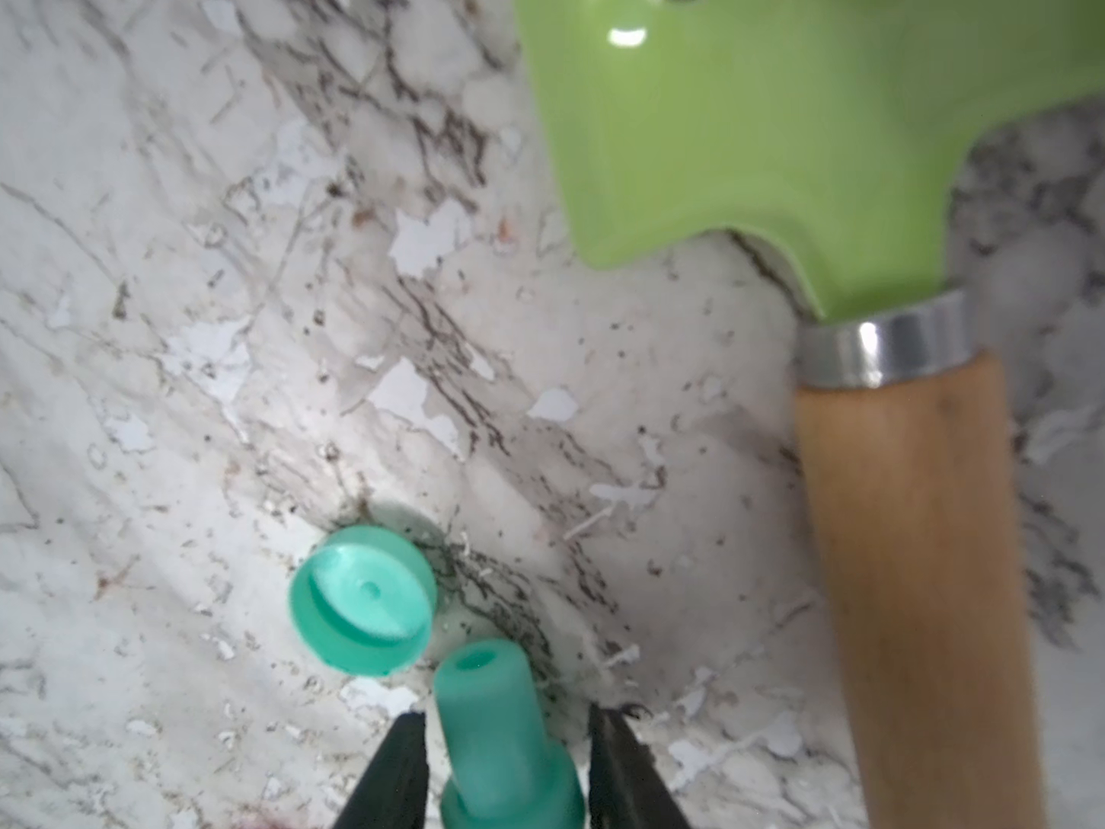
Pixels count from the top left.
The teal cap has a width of 2.6cm.
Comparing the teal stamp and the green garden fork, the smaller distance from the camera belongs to the green garden fork.
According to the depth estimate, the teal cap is 9.8cm from the camera.
